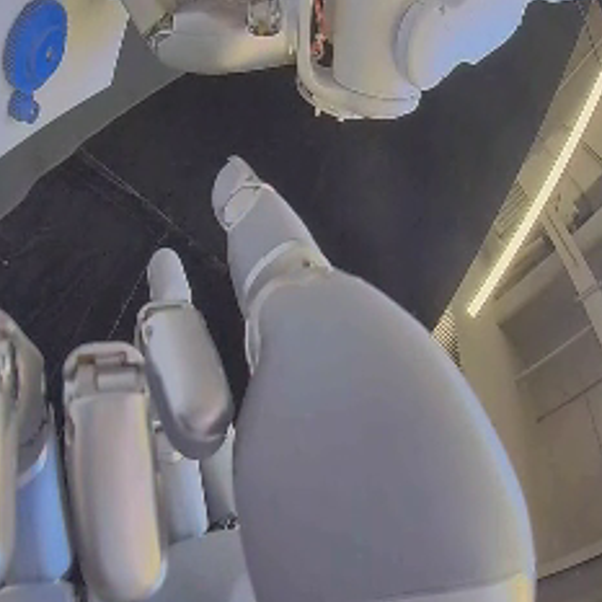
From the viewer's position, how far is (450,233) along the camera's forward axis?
1.198 m

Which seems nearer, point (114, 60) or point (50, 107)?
point (50, 107)

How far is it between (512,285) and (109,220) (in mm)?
2845

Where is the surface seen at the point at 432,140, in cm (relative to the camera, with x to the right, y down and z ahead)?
(43.3, -41.7, 105.8)

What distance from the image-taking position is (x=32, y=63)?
18.1 cm

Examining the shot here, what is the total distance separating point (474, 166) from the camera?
111.8cm

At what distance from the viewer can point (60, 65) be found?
240 millimetres

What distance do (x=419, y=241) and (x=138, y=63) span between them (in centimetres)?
101.7

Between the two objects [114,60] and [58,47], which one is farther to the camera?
[114,60]

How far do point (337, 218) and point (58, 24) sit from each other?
3.169 feet

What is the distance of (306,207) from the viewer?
106.7 centimetres

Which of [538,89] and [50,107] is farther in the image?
[538,89]

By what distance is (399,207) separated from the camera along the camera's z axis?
3.701ft

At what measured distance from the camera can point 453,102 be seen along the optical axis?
1.019 meters

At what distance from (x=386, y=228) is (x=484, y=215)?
15.98 inches

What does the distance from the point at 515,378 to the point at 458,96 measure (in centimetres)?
213.0

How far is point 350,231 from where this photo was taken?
1.131m

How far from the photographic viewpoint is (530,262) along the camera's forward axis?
2534mm

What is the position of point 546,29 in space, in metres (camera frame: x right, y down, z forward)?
(0.924, -0.805, 0.980)

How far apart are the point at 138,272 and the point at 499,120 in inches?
47.96

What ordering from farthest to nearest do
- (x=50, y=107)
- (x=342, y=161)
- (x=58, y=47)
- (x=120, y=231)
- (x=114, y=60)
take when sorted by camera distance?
(x=342, y=161)
(x=120, y=231)
(x=114, y=60)
(x=50, y=107)
(x=58, y=47)

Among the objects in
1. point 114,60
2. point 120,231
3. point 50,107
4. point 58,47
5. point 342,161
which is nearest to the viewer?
point 58,47

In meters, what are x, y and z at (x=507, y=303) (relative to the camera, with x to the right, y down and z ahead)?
(1.660, 0.004, 2.546)
